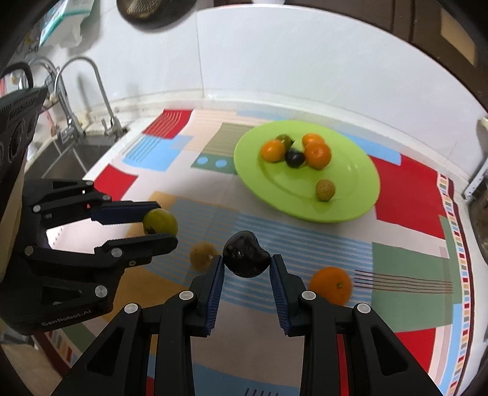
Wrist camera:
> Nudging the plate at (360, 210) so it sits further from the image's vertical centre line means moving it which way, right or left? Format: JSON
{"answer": "right"}
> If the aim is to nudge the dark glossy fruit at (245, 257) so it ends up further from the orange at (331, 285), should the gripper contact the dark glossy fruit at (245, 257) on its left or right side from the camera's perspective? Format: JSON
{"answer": "right"}
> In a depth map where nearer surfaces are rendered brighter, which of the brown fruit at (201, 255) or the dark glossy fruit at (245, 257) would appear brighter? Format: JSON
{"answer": "the dark glossy fruit"}
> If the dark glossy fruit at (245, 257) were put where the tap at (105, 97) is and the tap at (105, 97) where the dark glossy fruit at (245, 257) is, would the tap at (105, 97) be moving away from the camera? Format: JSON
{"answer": "no"}
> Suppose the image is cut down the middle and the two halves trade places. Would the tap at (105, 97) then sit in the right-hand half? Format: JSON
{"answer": "yes"}
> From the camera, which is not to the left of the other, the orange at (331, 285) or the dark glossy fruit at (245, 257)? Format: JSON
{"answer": "the orange"}
